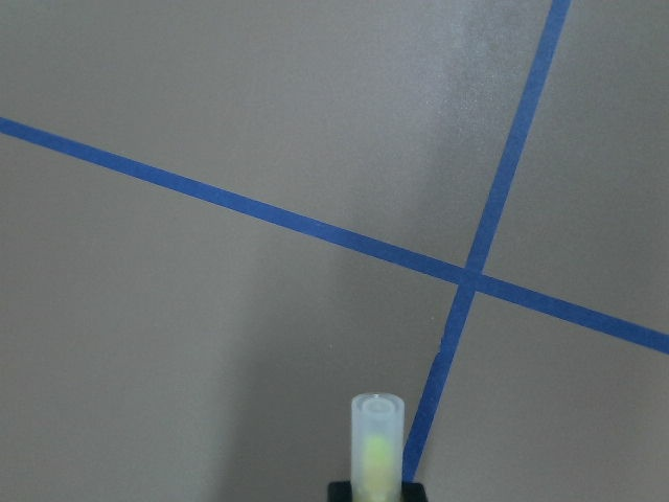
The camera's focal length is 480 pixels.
the surface at <66, 309> z-depth: 12 inches
Distance (the surface at <203, 140>, the surface at <66, 309>): 5 inches
the surface at <425, 280> depth value: 11 inches
real distance the surface at <544, 88> to the surface at <425, 280>: 5 inches
distance camera to the surface at <544, 88>: 11 inches
camera-to-surface at <654, 409> distance: 10 inches
measured depth of the surface at <203, 140>: 12 inches
distance the surface at <536, 195> to the surface at <654, 409>: 5 inches
